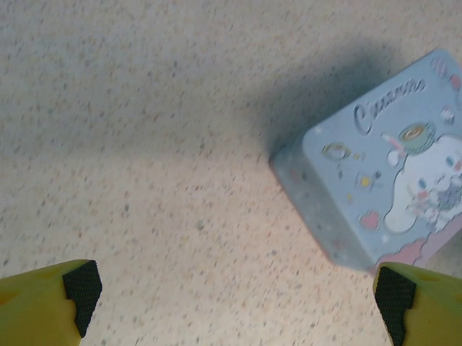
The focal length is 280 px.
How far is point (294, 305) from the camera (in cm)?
25.3
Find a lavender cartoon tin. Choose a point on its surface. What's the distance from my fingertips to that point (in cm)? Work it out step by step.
Where the fingertips would meet: at (234, 275), depth ≈ 9.3 cm
Lavender cartoon tin: at (371, 178), depth ≈ 20.5 cm
Ahead = object depth - fingertip depth = 20.5 - 9.3 = 11.2 cm
Right of the fingertips ≈ 10.2 cm
Down from the fingertips ≈ -3.0 cm
Total distance = √(ahead² + right² + down²) = √(11.2² + 10.2² + (-3.0)²) = 15.4 cm
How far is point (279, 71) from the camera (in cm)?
29.1
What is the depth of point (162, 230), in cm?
24.0
